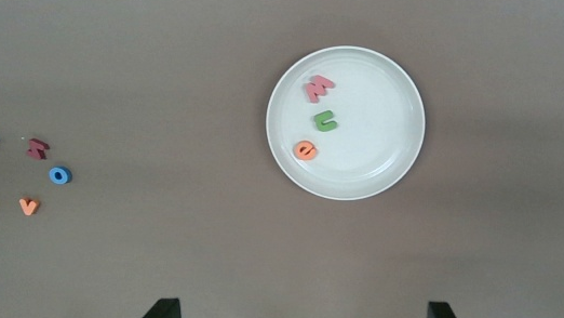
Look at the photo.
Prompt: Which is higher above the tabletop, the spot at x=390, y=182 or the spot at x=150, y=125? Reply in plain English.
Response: It's the spot at x=390, y=182.

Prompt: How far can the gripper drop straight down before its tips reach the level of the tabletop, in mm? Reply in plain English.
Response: The drop is 397 mm.

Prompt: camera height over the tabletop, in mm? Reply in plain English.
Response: It's 532 mm up.

